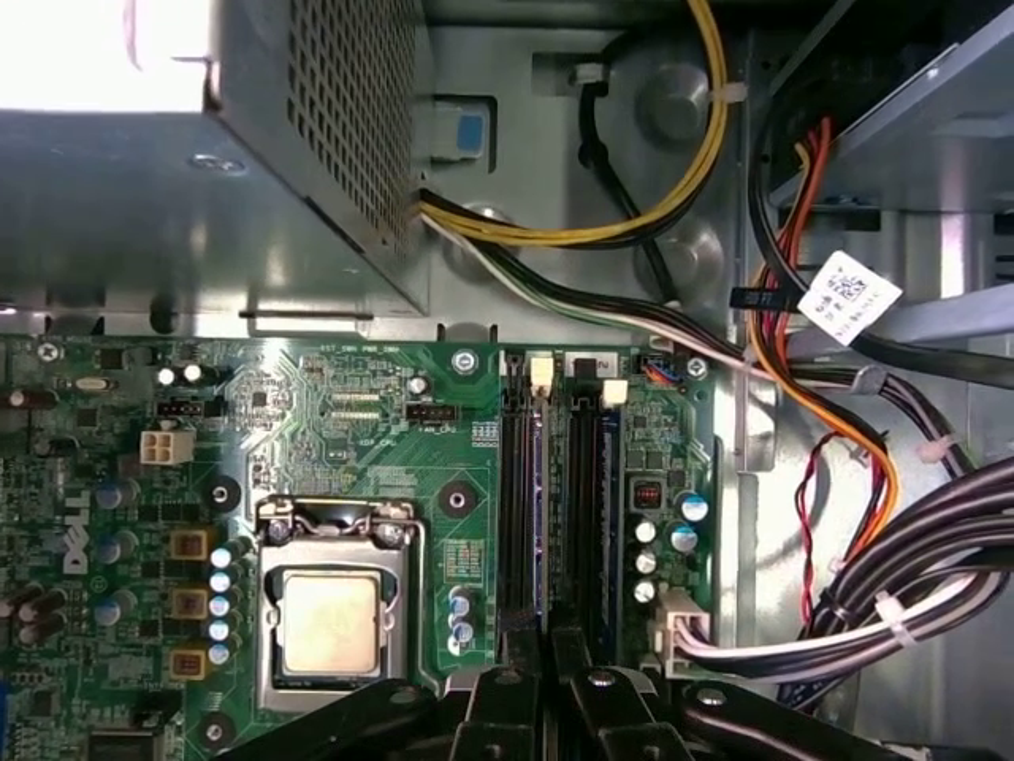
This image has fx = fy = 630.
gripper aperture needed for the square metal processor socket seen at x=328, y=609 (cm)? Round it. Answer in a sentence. For the square metal processor socket seen at x=328, y=609, the width is 3 cm.
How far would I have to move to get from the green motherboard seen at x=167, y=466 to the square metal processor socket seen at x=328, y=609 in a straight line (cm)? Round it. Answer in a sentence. The distance of the green motherboard seen at x=167, y=466 from the square metal processor socket seen at x=328, y=609 is about 7 cm.
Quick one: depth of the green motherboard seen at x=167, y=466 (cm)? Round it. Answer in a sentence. The green motherboard seen at x=167, y=466 appears at a camera distance of 20 cm.
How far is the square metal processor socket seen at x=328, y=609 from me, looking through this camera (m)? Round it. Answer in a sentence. The square metal processor socket seen at x=328, y=609 appears at a camera distance of 0.19 m.
